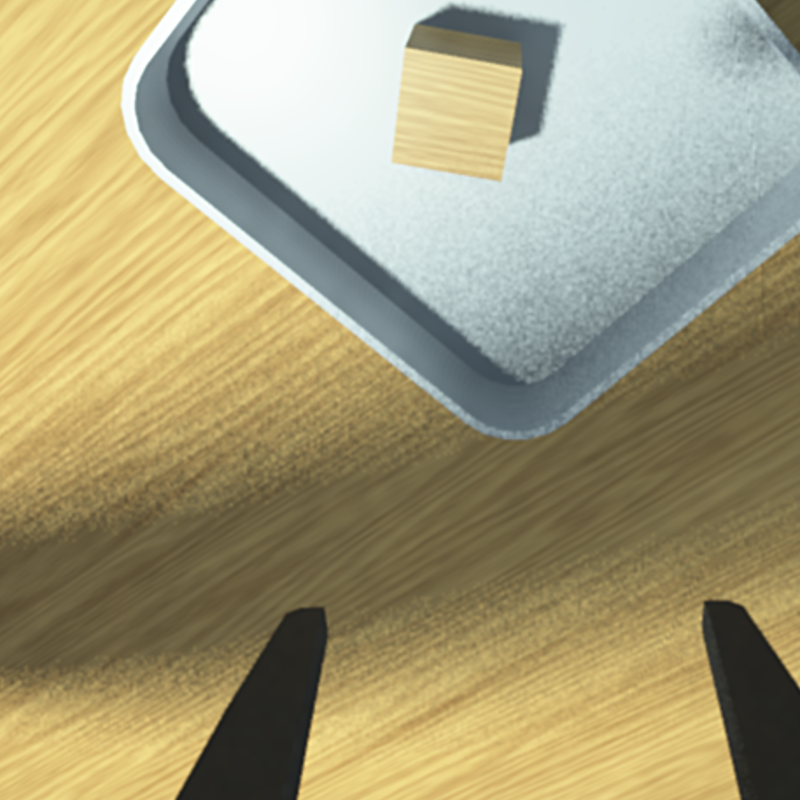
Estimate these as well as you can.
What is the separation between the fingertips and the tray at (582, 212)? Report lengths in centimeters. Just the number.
22.4

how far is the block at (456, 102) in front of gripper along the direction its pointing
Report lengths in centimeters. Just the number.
18.7

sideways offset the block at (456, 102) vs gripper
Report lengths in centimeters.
left: 1.5

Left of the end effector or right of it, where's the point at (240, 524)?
left

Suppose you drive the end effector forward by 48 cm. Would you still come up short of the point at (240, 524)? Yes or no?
No

